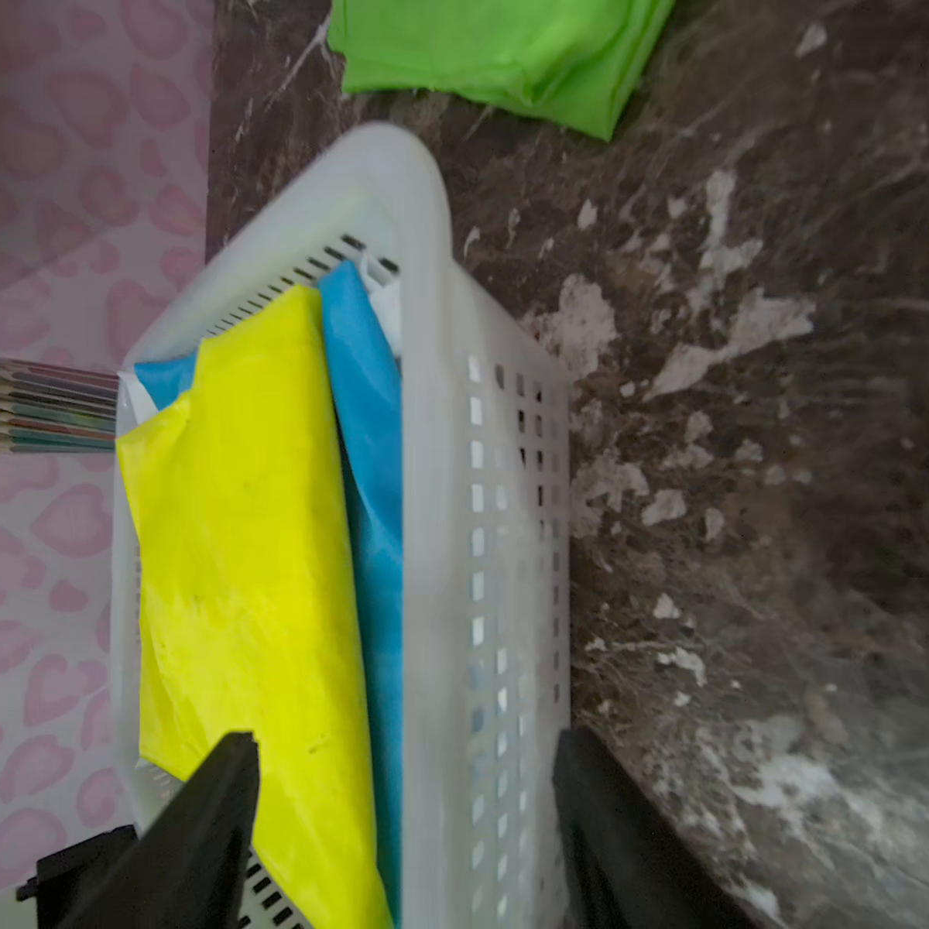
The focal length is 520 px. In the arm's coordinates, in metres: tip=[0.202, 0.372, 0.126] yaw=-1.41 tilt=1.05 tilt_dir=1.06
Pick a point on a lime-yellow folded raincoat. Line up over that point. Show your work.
Lime-yellow folded raincoat: pixel (248, 524)
Going straight down, the gripper lands at: (700, 666)
Offset right in the picture ≈ -0.099 m
Offset up in the picture ≈ 0.040 m
Picture right, in the arm's axes = (cos(yaw), sin(yaw)) = (cos(-1.41), sin(-1.41)) = (0.160, -0.987)
Picture up, in the arm's axes = (-sin(yaw), cos(yaw)) = (0.987, 0.160)
Move = offset right × picture right + offset up × picture up = -0.099 × (0.160, -0.987) + 0.040 × (0.987, 0.160) = (0.024, 0.104) m
Goal = tip + move = (0.202, 0.372) + (0.024, 0.104) = (0.226, 0.476) m
Distance to move = √(0.024² + 0.104²) = 0.107 m
Already lined up (within 0.02 m)? 0.107 ≥ 0.02, so no
